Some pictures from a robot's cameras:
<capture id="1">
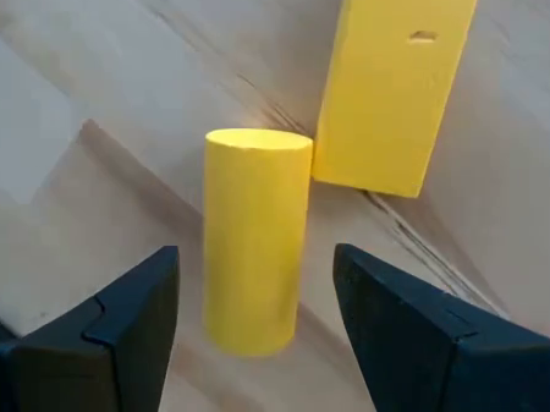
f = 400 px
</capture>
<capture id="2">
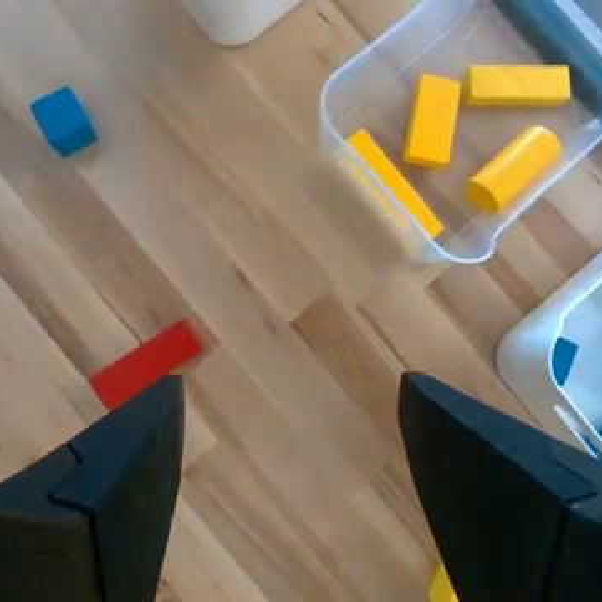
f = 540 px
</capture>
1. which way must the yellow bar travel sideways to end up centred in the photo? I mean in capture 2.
Left.
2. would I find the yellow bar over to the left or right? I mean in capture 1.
Right.
